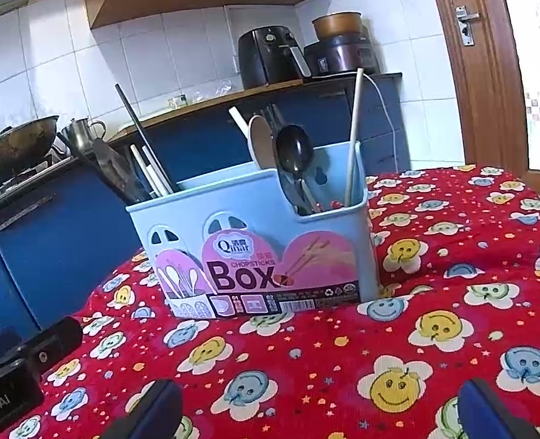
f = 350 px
Measured in 3D, the distance from the spot at pixel (141, 107) to the spot at pixel (491, 168) is 124.7cm.
Of the spot at pixel (141, 107) and the spot at pixel (223, 406), the more remote from the camera is the spot at pixel (141, 107).
Measured point to point, the spot at pixel (183, 46) and the spot at pixel (223, 406) are 151.1cm apart.
Relative to the camera, the spot at pixel (464, 246) sits at a depth of 26.5cm.
The spot at pixel (491, 168) lies at roughly 44.7cm from the camera.
